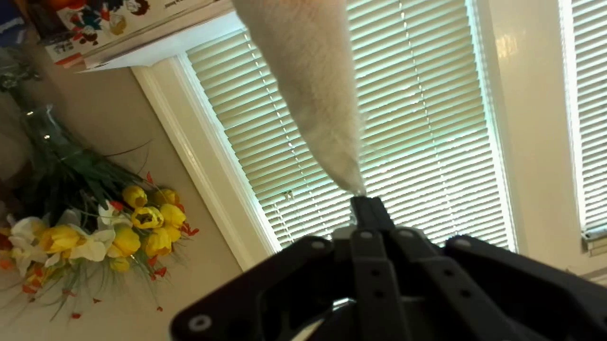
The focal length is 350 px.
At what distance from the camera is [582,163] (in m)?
0.837

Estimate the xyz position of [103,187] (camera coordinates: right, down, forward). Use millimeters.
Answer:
(-417, 30, 718)

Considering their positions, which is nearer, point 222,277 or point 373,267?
point 373,267

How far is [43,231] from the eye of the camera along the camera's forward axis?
0.619 m

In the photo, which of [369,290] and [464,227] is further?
[464,227]

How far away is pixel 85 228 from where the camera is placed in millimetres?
660

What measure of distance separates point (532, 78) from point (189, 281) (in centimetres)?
93.9

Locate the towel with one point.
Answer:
(317, 70)

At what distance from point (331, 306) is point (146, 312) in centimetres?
94.9

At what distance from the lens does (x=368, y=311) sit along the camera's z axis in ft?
0.264

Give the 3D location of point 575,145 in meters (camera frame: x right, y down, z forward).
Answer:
(0.635, -0.066, 0.819)

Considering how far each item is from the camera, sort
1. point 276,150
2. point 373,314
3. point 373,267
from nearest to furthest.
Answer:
point 373,314 < point 373,267 < point 276,150

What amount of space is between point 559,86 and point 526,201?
0.281m

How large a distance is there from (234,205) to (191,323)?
29.19 inches

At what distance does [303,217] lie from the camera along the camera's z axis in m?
0.877

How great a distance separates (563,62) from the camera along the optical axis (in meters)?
0.739

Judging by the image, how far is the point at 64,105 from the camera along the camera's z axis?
0.730 m

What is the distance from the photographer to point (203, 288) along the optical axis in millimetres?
918
